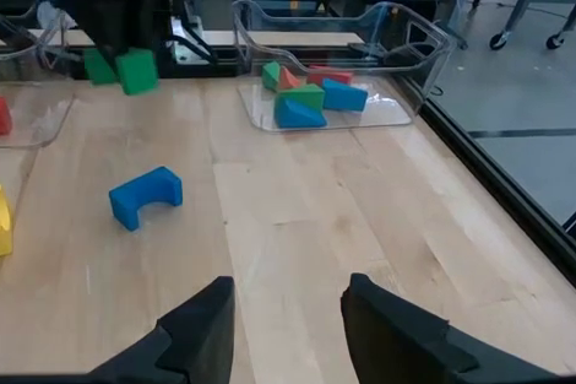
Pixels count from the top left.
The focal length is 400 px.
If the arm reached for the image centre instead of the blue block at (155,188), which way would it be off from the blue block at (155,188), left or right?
right

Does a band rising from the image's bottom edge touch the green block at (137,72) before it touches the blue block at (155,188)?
no

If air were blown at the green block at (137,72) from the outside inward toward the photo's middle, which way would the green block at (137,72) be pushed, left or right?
right

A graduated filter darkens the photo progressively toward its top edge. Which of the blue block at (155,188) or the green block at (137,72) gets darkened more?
the green block

